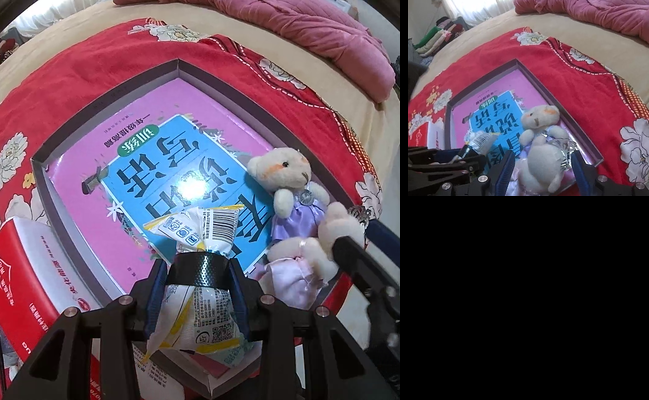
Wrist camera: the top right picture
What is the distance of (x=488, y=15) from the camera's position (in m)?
2.158

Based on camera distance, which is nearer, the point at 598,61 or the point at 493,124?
the point at 493,124

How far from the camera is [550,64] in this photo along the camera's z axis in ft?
1.018

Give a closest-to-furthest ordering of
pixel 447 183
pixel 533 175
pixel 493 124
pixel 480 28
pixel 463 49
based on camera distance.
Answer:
pixel 447 183, pixel 533 175, pixel 493 124, pixel 463 49, pixel 480 28

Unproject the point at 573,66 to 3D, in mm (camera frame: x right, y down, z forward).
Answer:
(100, -75, 283)

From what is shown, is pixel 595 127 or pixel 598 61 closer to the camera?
pixel 595 127

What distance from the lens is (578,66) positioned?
27.4 cm

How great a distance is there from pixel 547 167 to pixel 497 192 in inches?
2.41

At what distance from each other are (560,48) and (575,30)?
0.200 metres

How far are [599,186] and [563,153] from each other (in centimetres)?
5.8

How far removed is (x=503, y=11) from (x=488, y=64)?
8.112ft

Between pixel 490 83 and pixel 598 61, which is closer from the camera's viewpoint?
pixel 598 61

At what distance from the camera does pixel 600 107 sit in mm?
193

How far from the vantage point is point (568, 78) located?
0.843 feet

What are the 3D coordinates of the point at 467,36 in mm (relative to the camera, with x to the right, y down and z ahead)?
(-616, -638, 1128)

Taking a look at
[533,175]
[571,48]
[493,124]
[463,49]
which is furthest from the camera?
[463,49]

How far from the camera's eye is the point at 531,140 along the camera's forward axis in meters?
0.170

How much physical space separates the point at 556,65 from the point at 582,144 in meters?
0.201

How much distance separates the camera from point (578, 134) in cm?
16.2

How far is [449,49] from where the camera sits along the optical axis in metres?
1.097

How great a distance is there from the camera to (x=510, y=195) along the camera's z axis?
0.123 metres

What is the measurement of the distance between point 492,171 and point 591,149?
120 millimetres

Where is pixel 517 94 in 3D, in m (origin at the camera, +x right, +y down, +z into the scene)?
(-0.024, -0.007, 0.280)
